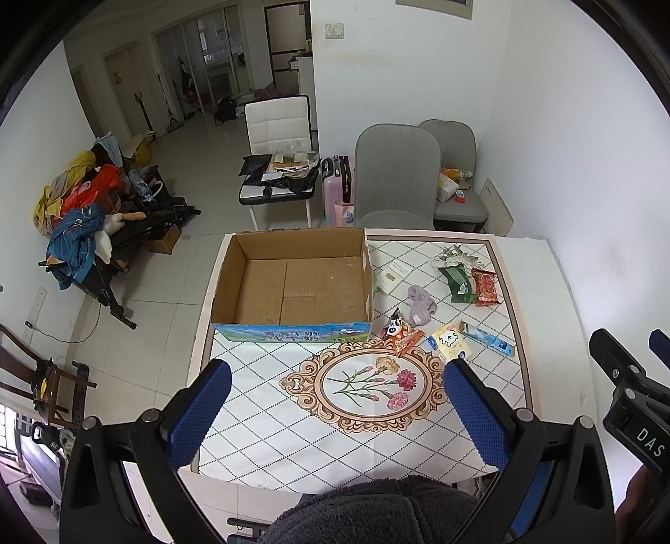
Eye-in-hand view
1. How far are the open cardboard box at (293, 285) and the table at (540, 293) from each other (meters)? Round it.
0.78
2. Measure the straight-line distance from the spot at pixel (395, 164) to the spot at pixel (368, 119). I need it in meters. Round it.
0.48
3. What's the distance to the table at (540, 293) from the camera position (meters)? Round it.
0.64
